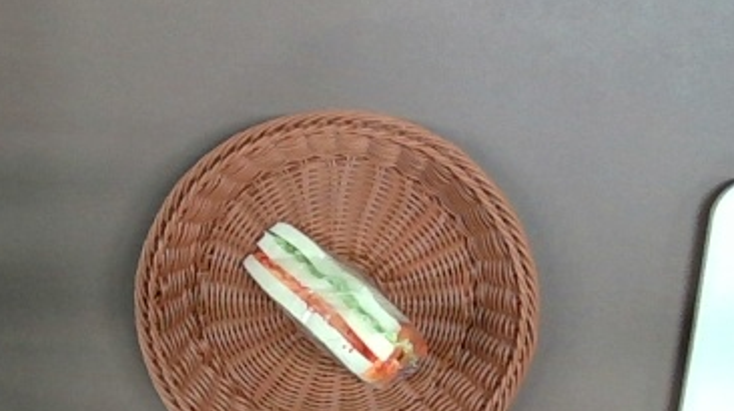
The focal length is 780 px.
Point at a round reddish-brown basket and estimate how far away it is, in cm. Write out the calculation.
Pixel: (221, 383)
Endpoints: (151, 380), (518, 222)
Apparent size = sqrt((518 - 151)^2 + (380 - 222)^2) = 400 px
Real size: about 29.3 cm
Depth = focal length * real size / apparent size = 780 * 29.3 / 400 = 57.1 cm
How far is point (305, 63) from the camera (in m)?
0.593
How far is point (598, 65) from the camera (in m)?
0.581
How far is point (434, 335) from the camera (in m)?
0.613
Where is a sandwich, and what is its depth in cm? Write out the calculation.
Pixel: (331, 301)
Endpoints: (262, 236), (404, 369)
Apparent size = sqrt((404 - 262)^2 + (369 - 236)^2) = 195 px
Real size: about 14.3 cm
Depth = focal length * real size / apparent size = 780 * 14.3 / 195 = 57.2 cm
